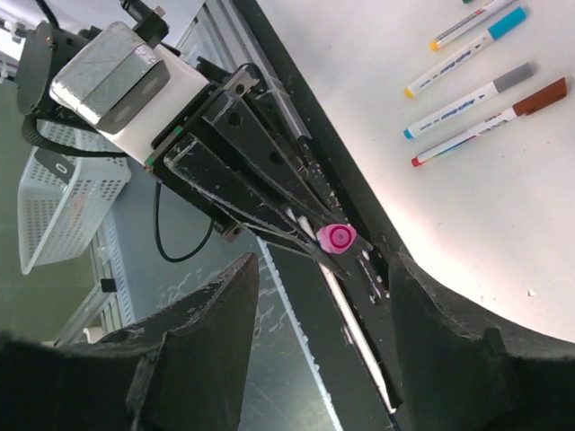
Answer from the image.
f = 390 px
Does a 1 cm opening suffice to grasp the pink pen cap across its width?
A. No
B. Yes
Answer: A
